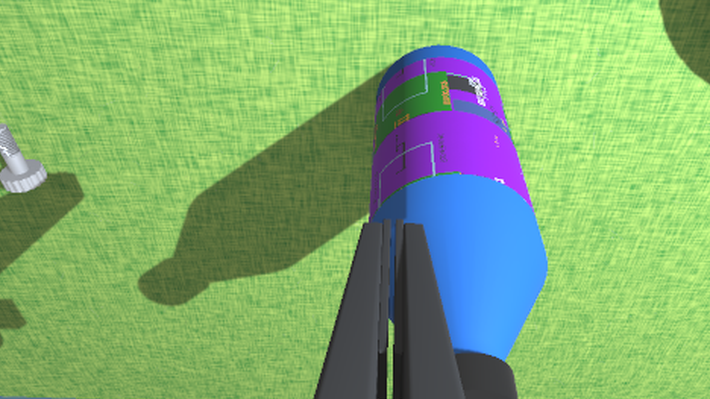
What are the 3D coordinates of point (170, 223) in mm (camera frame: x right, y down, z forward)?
(-126, 17, 392)

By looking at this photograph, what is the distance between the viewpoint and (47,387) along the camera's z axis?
20.91 inches

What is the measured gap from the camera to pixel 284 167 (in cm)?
35.6

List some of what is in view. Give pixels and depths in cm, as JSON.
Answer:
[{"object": "bolt", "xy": [18, 166], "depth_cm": 34.8}, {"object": "bottle", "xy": [463, 214], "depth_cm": 19.3}]

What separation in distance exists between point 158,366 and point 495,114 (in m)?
0.388

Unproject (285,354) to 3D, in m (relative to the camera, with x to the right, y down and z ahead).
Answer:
(-0.058, 0.132, 0.481)

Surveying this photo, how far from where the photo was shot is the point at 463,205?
194mm

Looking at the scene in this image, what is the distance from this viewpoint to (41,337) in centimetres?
48.3

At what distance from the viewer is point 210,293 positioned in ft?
1.431

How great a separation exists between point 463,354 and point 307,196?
0.215 m

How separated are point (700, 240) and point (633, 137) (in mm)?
108

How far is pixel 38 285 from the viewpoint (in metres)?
0.441

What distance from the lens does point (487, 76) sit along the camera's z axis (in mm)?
290

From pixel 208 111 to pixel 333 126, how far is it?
2.87 inches

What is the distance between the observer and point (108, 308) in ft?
1.489
